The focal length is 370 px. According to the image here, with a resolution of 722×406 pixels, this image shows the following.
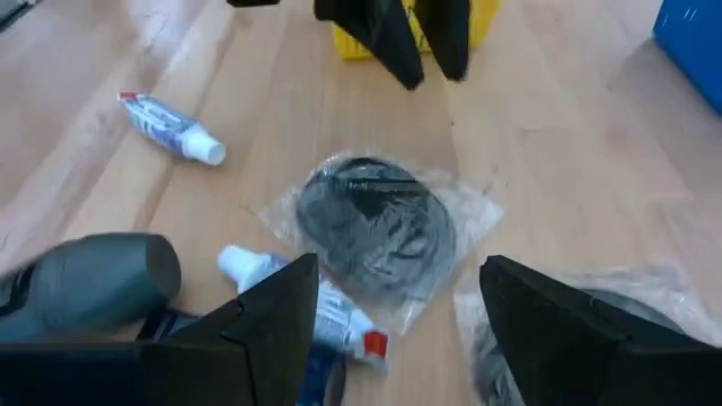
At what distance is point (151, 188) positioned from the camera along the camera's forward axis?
0.231 meters

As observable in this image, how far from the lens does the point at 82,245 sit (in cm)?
16.0

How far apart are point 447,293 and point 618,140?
174 millimetres

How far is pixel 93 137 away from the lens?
262 mm

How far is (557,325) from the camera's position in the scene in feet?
0.234

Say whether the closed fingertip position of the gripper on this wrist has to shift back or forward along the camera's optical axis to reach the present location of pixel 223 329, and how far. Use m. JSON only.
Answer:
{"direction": "back", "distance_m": 0.046}

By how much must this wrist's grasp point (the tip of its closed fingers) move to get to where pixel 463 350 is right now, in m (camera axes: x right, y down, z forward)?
(0.035, 0.047, 0.060)

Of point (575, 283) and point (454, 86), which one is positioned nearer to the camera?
point (575, 283)

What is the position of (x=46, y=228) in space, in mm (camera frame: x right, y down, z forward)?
(-185, 12, 214)

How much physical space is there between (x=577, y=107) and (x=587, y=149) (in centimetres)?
4.6

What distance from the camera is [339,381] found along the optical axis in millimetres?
152

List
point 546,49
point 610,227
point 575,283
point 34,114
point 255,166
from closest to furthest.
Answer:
point 575,283, point 610,227, point 255,166, point 34,114, point 546,49

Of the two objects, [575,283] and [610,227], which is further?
[610,227]

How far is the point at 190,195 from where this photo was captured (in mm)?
227

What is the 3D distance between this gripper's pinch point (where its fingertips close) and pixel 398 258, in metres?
0.086

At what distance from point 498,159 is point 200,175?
0.637 feet

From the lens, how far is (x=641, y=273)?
0.191 metres

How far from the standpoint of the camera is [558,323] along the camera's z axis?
71 mm

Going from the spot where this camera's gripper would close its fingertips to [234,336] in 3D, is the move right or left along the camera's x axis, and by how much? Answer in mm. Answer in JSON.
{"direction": "left", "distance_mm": 32}

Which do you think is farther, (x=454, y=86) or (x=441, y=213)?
(x=454, y=86)

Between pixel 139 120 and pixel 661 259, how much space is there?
32.8 centimetres

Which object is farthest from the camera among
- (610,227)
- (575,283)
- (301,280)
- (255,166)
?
(255,166)

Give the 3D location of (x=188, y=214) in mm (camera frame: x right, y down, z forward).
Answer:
(-104, 4, 218)

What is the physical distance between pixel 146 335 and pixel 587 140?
287 millimetres

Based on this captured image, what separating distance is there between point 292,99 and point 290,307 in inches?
9.17

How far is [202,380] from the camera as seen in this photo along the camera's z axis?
0.046 metres

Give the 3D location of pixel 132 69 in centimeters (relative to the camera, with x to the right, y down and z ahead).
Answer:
(-19.8, -11.8, 31.3)
